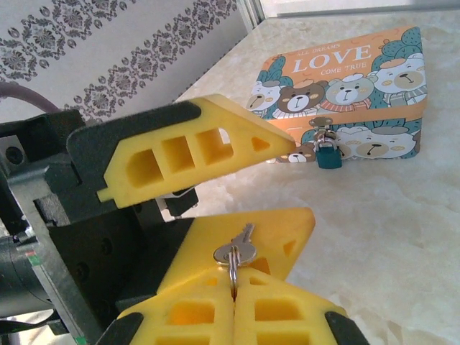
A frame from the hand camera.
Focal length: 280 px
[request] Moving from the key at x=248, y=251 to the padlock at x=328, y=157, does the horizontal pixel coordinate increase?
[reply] yes
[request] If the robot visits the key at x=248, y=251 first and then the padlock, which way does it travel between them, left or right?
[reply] right
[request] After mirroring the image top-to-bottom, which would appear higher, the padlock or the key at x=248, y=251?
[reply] the key
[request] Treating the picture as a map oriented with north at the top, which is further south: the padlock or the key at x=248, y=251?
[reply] the key
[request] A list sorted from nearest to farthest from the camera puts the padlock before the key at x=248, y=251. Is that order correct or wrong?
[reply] wrong
